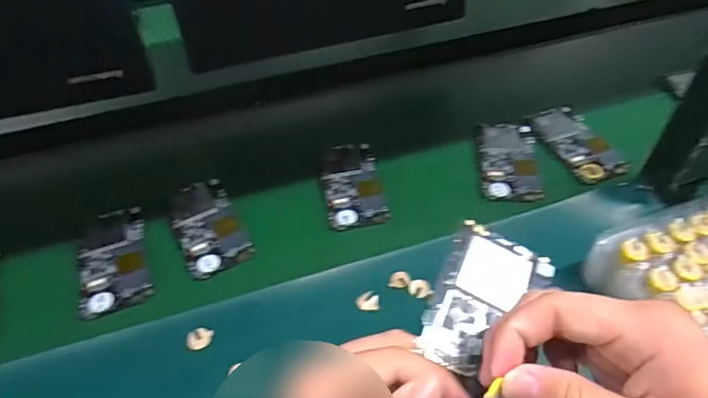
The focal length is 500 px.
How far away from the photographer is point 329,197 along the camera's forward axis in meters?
0.553

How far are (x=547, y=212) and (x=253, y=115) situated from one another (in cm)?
40.1

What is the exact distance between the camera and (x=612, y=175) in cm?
56.3

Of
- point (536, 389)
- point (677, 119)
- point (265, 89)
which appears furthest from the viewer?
point (265, 89)

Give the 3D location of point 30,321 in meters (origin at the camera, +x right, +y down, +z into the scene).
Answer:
(-0.301, 0.114, 0.470)

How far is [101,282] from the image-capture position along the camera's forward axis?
48.5 cm

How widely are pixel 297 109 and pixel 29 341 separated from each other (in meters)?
0.421

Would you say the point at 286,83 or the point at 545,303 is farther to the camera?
the point at 286,83

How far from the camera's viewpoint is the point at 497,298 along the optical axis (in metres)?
0.306

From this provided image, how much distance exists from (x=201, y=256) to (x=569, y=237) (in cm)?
36.5

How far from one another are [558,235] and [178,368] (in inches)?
14.64

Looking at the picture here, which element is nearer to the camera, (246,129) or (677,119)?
(677,119)

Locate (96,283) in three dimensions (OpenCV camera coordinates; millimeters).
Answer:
(-247, 81, 483)

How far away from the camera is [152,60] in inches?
23.38

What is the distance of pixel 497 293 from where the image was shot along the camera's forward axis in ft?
1.011

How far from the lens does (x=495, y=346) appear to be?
0.239 metres

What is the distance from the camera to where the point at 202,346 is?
0.434 m

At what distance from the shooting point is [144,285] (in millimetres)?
484

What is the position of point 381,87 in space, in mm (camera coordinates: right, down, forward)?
(41, -167, 755)

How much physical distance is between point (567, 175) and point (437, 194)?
152 millimetres

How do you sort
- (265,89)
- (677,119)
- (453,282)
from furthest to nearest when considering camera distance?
(265,89)
(677,119)
(453,282)

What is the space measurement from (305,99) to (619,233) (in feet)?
1.444

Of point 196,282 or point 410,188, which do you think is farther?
point 410,188
